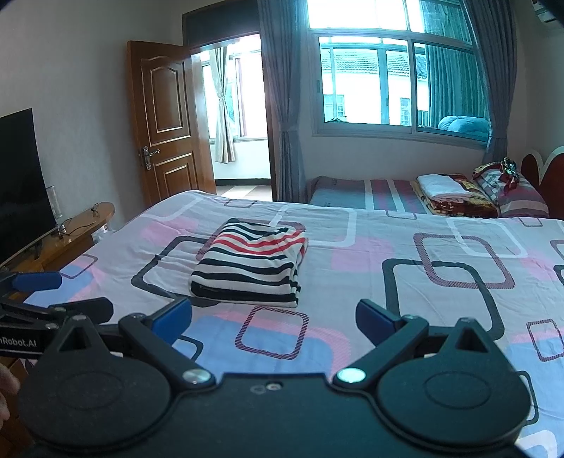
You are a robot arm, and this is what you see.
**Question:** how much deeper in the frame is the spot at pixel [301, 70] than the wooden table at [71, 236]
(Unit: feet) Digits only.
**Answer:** 2.4

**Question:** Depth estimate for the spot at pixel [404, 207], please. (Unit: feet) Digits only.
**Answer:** 5.2

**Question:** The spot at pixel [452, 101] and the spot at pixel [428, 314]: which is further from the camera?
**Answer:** spot at pixel [452, 101]

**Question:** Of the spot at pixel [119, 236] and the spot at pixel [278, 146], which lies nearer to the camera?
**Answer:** spot at pixel [119, 236]

